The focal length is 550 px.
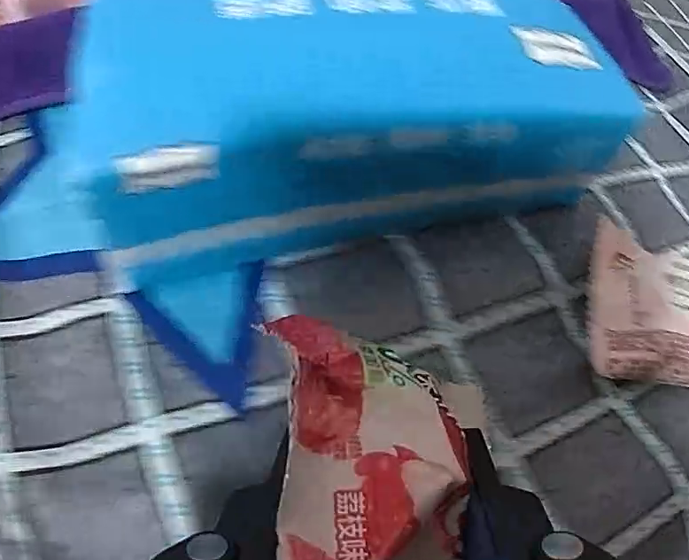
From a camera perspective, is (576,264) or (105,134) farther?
(576,264)

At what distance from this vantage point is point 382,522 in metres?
0.08

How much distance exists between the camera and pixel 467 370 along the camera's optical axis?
147 mm

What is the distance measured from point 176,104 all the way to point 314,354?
0.198 ft

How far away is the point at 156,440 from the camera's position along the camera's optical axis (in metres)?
0.13

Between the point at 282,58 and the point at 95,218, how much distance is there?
2.18 inches

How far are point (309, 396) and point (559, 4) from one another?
14.8 cm

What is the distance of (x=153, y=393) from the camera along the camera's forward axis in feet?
0.43

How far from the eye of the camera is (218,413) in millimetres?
132

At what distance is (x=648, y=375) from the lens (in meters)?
0.15

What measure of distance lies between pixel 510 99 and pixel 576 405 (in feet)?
0.29

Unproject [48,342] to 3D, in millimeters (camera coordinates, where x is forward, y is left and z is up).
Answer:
(134, 82, -16)

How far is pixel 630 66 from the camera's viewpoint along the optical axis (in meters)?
0.24

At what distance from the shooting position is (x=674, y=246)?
185 millimetres

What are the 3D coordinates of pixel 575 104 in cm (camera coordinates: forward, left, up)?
(13.2, -6.1, 4.8)

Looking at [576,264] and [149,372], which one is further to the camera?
[576,264]

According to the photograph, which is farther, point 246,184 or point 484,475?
point 246,184

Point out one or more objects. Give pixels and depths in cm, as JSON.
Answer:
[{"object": "red-and-white snack packet", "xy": [374, 471], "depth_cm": 9.0}]
